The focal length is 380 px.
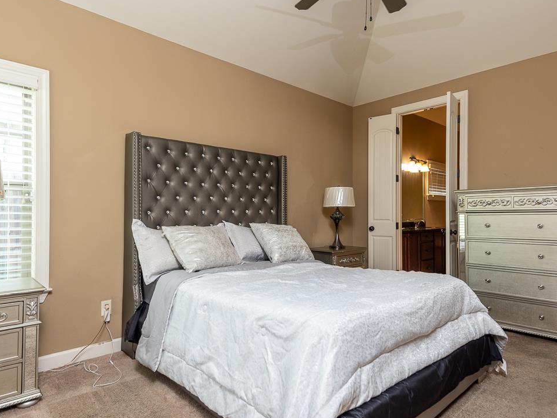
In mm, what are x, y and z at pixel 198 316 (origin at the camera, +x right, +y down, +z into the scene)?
(-425, 577, 1991)

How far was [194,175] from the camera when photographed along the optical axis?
326 cm

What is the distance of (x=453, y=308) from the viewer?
2008mm

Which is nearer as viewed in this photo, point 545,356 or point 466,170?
point 545,356

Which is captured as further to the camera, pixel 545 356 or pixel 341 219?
pixel 341 219

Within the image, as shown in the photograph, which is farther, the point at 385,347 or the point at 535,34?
the point at 535,34

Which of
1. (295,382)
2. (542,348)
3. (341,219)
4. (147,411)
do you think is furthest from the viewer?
(341,219)

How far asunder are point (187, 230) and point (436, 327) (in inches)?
71.2

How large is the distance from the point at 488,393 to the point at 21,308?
2725 millimetres

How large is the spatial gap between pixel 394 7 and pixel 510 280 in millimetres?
2512

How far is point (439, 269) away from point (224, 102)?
441 cm

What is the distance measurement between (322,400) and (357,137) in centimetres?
428

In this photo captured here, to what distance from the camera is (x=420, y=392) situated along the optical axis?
64.5 inches

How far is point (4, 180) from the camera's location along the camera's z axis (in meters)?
2.52

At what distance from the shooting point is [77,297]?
274cm

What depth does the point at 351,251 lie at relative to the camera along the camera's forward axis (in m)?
4.01

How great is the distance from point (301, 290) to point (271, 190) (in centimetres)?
203

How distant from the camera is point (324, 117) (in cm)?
474

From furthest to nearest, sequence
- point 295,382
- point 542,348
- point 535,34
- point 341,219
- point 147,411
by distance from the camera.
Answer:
1. point 341,219
2. point 535,34
3. point 542,348
4. point 147,411
5. point 295,382

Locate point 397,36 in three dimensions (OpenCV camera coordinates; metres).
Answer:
(1.25, -1.80, 4.02)

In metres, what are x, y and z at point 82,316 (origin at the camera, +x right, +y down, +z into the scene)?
(-1.44, 0.80, 2.76)

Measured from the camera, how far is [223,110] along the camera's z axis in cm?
369

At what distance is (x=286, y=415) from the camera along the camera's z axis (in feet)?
4.36
